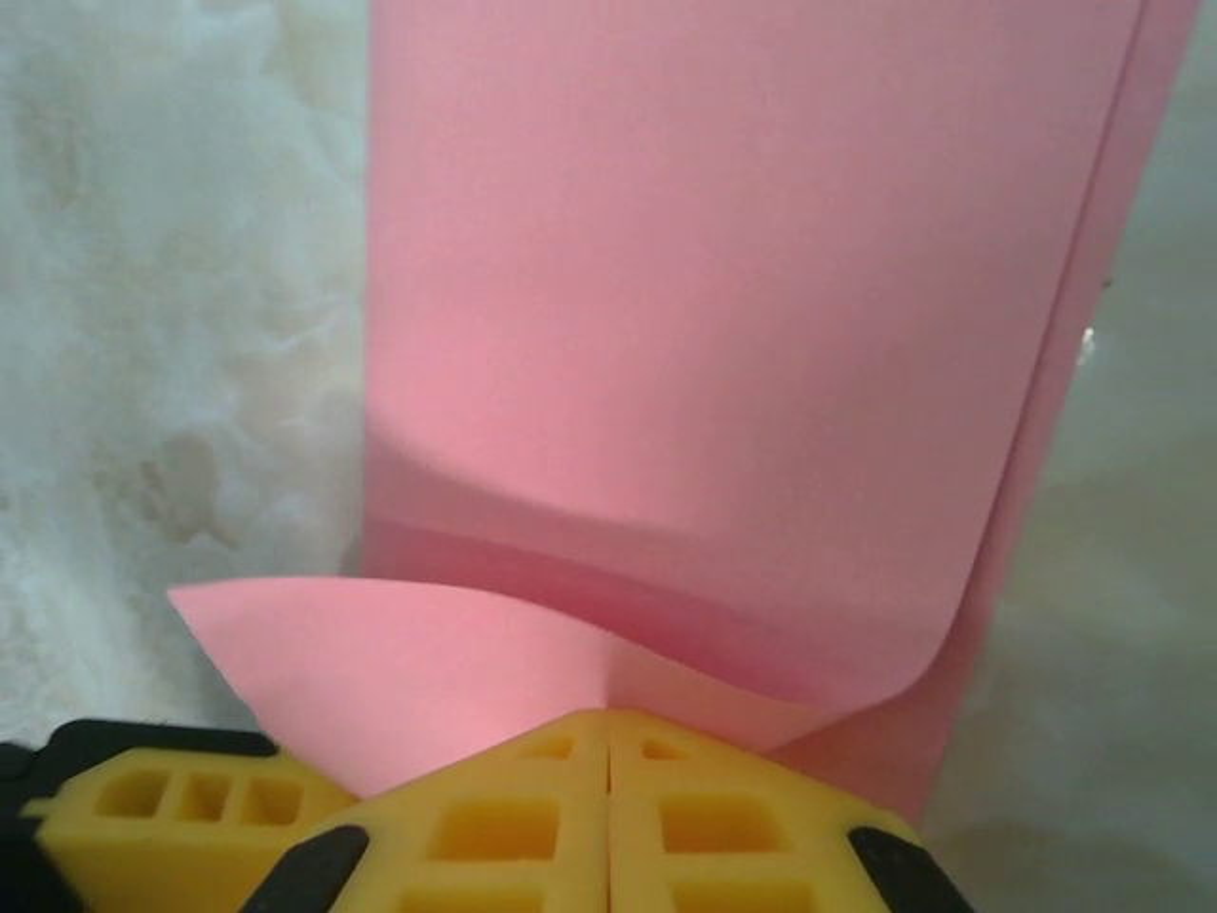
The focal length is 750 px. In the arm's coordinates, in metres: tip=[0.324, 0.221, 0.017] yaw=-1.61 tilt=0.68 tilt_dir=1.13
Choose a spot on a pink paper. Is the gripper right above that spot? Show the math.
Pink paper: pixel (719, 265)
Spot straight below the gripper: (652, 717)
Error right in the image ≈ 0.011 m
Error up in the image ≈ 0.058 m
Image right, in the arm's axes = (cos(yaw), sin(yaw)) = (cos(-1.61), sin(-1.61)) = (-0.039, -0.999)
Image up, in the arm's axes = (-sin(yaw), cos(yaw)) = (0.999, -0.039)
Move = error right × image right + error up × image up = 0.011 × (-0.039, -0.999) + 0.058 × (0.999, -0.039) = (0.058, -0.013) m
Target = tip + move = (0.324, 0.221) + (0.058, -0.013) = (0.382, 0.208) m
Length of the move = √(0.058² + (-0.013)²) = 0.059 m
Lined up (within 0.02 m)? 0.059 ≥ 0.02, so no
